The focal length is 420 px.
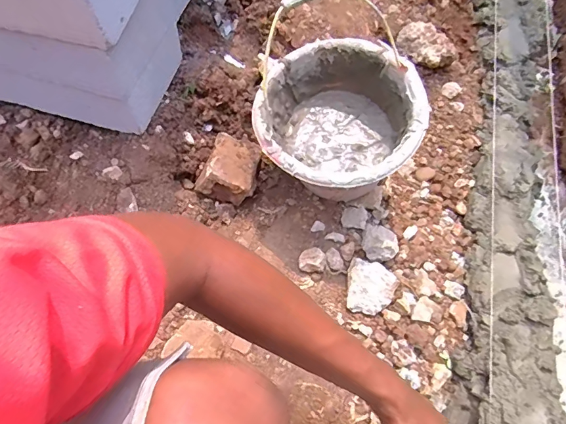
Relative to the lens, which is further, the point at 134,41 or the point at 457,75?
the point at 457,75

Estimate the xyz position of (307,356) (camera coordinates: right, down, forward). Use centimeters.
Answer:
(2.2, 12.8, 36.8)

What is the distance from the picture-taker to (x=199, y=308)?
32.2 cm

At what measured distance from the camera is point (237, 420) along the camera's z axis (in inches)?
9.16

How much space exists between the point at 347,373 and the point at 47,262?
281mm

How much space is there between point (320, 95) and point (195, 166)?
278mm

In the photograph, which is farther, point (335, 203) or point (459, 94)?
point (459, 94)

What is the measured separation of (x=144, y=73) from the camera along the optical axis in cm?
67.3

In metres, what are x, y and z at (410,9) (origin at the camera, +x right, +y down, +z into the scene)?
(0.312, -0.495, 1.018)

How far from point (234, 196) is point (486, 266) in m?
0.482

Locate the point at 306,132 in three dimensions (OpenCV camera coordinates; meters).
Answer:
(0.045, -0.149, 0.783)

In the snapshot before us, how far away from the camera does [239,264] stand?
0.328 meters

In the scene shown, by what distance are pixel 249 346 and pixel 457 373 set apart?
35.0 centimetres

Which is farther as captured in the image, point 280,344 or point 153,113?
point 153,113

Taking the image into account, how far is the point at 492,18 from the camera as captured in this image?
1.036 meters

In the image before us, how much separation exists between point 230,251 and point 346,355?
0.500ft

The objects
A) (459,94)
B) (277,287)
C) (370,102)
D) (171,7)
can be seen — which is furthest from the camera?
(459,94)

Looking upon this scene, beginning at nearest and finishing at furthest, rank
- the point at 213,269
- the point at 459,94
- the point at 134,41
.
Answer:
the point at 213,269
the point at 134,41
the point at 459,94

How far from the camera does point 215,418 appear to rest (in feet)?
0.752

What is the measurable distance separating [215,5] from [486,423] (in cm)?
92.8

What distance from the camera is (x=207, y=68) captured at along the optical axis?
80.2 cm

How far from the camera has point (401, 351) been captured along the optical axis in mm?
709

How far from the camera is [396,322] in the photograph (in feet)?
2.356
